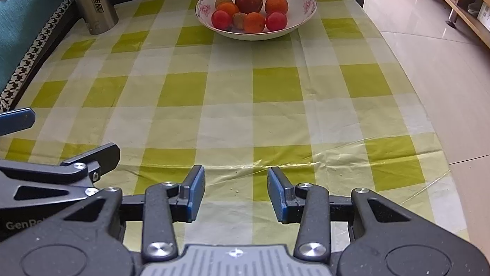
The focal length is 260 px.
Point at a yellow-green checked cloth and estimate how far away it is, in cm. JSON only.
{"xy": [321, 101], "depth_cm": 28.2}
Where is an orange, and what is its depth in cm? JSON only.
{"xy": [274, 2], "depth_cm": 36.8}
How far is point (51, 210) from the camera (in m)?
0.085
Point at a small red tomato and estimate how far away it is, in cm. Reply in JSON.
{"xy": [277, 20], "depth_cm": 34.2}
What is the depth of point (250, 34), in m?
0.321
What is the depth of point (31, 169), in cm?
10.1
